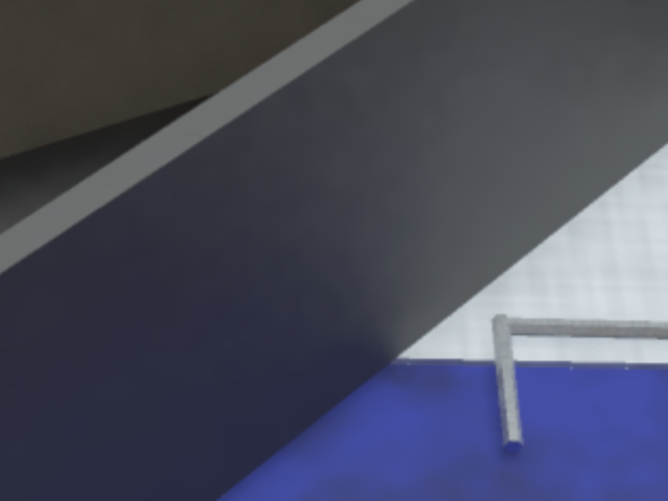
What's the z-distance of the spot at (395, 281) from the camera? In metres, please.
0.427
Say the depth of the spot at (361, 28). In metres, please.
0.383
Give the depth of the spot at (11, 28) relative to the camera. In metres, please.
0.429
What is the depth value of the spot at (510, 374)? In metres, please.
0.435
